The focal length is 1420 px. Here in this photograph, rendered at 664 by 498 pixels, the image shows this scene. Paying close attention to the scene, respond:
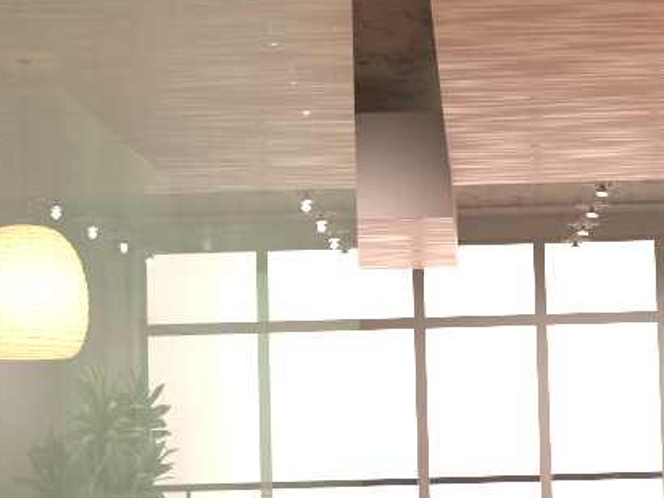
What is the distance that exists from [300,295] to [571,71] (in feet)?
14.8

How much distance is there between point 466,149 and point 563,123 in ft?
2.11

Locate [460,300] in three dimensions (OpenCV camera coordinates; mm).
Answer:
(1075, 432, 11897)

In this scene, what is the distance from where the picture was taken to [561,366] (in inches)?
462

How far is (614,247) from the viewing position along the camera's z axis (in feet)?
38.8

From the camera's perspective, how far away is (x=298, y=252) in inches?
36.6

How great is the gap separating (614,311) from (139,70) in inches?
453

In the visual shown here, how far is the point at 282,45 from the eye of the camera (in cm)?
89

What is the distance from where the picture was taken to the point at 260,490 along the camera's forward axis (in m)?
0.73

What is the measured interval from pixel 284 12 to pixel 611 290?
11.1 metres

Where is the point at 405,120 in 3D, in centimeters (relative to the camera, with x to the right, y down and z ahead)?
(40, -68, 764)

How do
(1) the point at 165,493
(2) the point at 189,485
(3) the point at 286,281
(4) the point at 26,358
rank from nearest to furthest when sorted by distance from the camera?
(4) the point at 26,358
(1) the point at 165,493
(2) the point at 189,485
(3) the point at 286,281

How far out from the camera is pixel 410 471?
11744 millimetres

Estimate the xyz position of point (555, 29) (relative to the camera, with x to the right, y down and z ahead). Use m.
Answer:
(0.75, -0.73, 4.77)

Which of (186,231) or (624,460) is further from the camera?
(624,460)

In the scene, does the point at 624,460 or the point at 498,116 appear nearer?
the point at 498,116

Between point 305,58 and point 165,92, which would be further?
point 305,58

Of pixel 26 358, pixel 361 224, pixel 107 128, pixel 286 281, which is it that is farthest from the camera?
pixel 361 224

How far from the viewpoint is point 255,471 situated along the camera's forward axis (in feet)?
2.36

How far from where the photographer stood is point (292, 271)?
894mm

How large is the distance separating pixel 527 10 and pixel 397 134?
3096 millimetres

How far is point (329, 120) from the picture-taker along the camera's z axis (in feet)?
3.81

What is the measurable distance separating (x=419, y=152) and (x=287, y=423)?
6.81m
